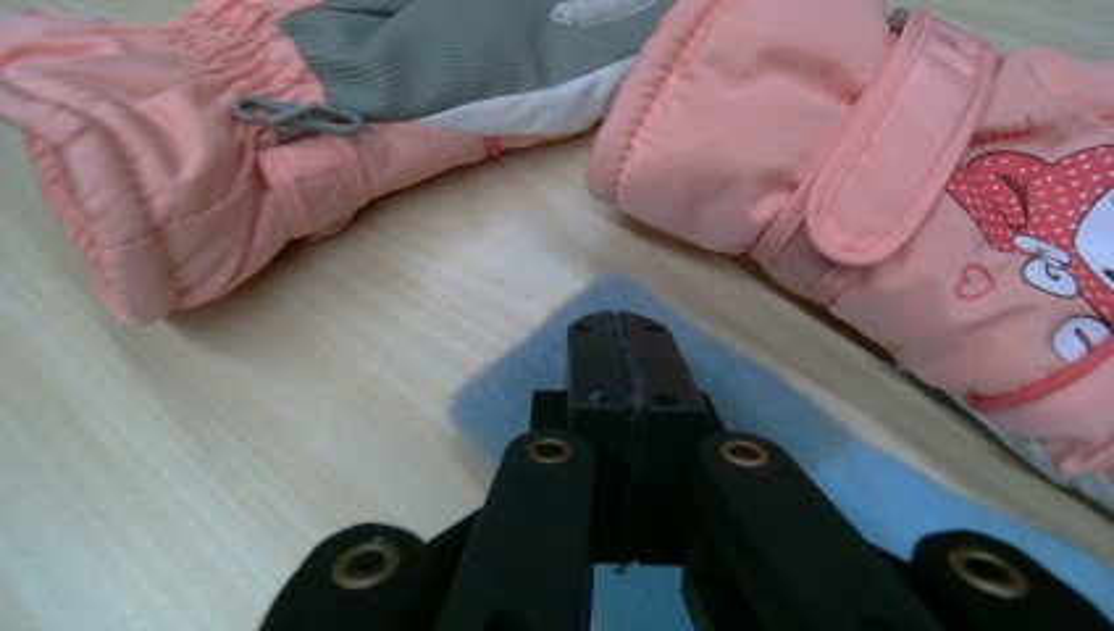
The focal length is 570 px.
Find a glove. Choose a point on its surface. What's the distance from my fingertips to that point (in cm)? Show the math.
Where the fingertips would meet: at (601, 348), depth ≈ 11.2 cm
Glove: at (826, 138), depth ≈ 12.1 cm
Ahead = object depth - fingertip depth = 12.1 - 11.2 = 0.9 cm
Right of the fingertips ≈ 4.9 cm
Down from the fingertips ≈ -4.4 cm
Distance = √(ahead² + right² + down²) = √(0.9² + 4.9² + (-4.4)²) = 6.6 cm
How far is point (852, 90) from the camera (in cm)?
12.1
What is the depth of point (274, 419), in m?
0.137
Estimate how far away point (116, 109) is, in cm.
11.4
